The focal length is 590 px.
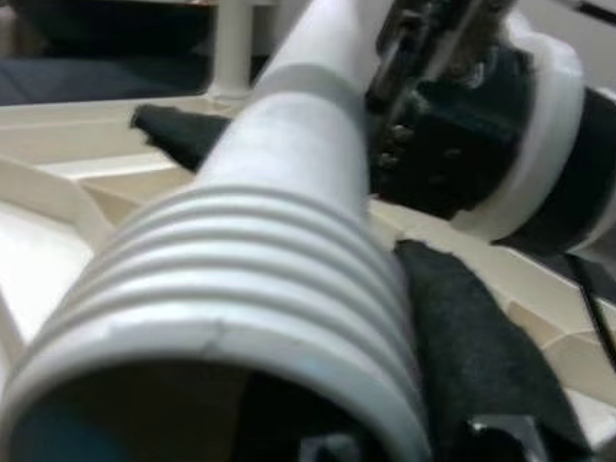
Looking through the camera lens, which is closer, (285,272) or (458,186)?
(285,272)

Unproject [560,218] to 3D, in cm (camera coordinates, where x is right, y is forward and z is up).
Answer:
(7.2, 16.3, 0.3)

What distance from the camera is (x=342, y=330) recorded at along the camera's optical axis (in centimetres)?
5.6

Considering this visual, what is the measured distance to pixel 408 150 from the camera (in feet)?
0.498

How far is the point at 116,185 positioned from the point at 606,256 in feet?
0.912

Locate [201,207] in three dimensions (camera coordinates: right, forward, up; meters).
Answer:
(-0.012, 0.066, 0.003)

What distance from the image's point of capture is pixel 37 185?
1.196 feet

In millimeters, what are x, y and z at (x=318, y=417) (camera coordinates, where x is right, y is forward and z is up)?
(1, 54, -17)

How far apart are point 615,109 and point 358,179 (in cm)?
10.8

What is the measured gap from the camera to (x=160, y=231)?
0.064 m

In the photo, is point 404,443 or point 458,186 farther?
point 458,186

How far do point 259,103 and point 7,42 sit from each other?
843 mm

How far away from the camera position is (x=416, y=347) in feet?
0.218

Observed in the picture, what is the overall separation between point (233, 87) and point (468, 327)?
519 mm

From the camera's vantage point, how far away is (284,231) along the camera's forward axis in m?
0.062

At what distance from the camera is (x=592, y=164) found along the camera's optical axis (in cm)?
15.7

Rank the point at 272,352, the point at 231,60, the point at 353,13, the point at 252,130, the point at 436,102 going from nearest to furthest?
the point at 272,352
the point at 252,130
the point at 436,102
the point at 353,13
the point at 231,60

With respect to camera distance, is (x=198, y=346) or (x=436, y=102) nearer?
(x=198, y=346)

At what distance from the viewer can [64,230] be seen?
1.178 feet

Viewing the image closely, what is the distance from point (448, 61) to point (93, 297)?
0.112m

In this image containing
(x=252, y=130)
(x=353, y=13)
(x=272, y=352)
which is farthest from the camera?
(x=353, y=13)

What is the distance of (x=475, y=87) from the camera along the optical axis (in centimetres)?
14.8

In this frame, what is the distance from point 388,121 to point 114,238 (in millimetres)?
102
